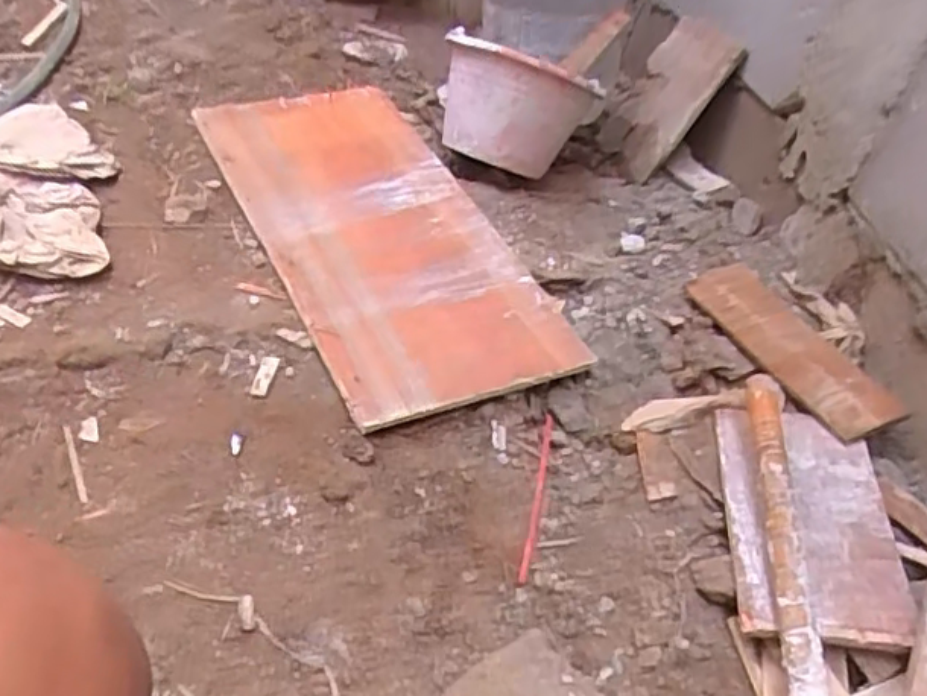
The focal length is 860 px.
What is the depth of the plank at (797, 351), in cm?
110.9
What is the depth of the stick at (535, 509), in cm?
93.9
